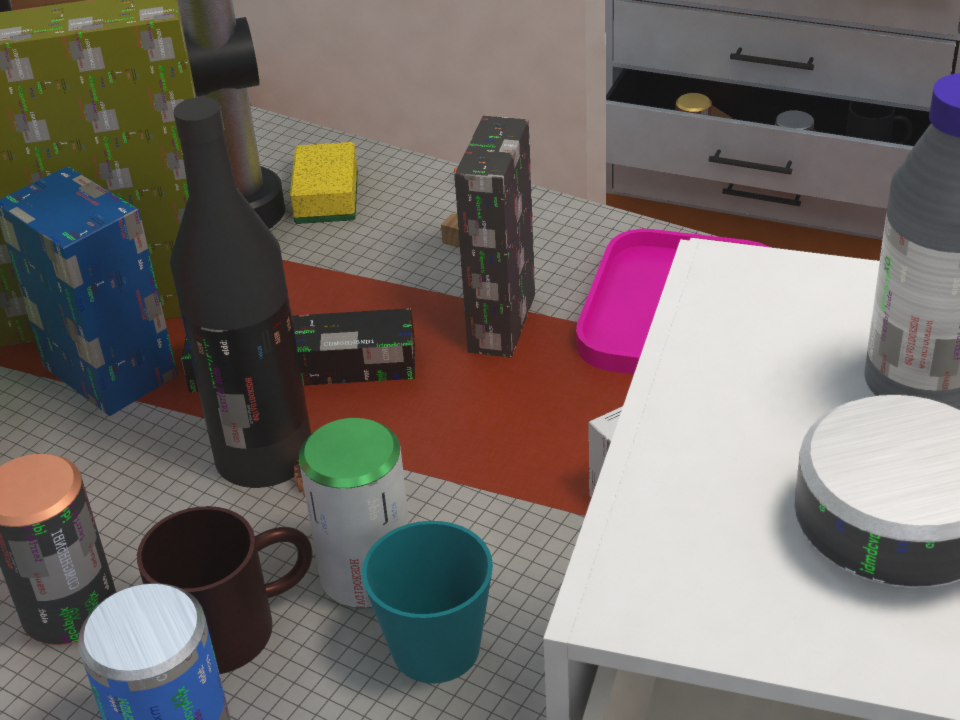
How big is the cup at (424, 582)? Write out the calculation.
True size ≈ 10.1 cm
Endpoints: (409, 677), (435, 521)
Apparent size = √((435 − 409)² + (677 − 521)²) = 158 px
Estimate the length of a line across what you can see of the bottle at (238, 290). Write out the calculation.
True size ≈ 7.4 cm
Endpoints: (179, 303), (285, 280)
Apparent size = √((285 − 179)² + (303 − 280)²) = 108 px
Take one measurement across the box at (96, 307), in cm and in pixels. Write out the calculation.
True size ≈ 19.1 cm
Endpoints: (55, 172), (127, 405)
Apparent size = √((127 − 55)² + (405 − 172)²) = 244 px
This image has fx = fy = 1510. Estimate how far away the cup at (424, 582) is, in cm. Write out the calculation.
Distance from the camera = focal length × true size ÷ apparent size = 1510 × 10.1 ÷ 158 = 96.5 cm
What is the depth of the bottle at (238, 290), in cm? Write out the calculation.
Distance from the camera = focal length × true size ÷ apparent size = 1510 × 7.4 ÷ 108 = 103.5 cm
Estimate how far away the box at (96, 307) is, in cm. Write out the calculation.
Distance from the camera = focal length × true size ÷ apparent size = 1510 × 19.1 ÷ 244 = 118.2 cm
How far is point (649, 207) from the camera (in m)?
3.05
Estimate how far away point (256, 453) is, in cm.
110.8
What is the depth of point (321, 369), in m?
1.21
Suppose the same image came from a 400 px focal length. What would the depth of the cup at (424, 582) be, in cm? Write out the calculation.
Distance from the camera = focal length × true size ÷ apparent size = 400 × 10.1 ÷ 158 = 25.6 cm
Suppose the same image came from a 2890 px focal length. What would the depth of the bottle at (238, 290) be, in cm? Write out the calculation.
Distance from the camera = focal length × true size ÷ apparent size = 2890 × 7.4 ÷ 108 = 198.0 cm
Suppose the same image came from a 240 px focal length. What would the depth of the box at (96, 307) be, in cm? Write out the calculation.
Distance from the camera = focal length × true size ÷ apparent size = 240 × 19.1 ÷ 244 = 18.8 cm
